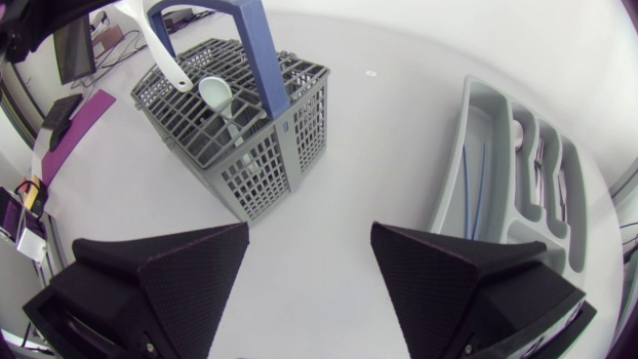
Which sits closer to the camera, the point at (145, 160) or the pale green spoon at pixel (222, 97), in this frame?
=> the pale green spoon at pixel (222, 97)
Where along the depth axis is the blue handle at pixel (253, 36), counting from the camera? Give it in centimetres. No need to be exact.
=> 11 centimetres
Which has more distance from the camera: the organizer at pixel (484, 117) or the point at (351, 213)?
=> the organizer at pixel (484, 117)
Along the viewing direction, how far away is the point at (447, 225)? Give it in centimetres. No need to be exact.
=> 24 centimetres
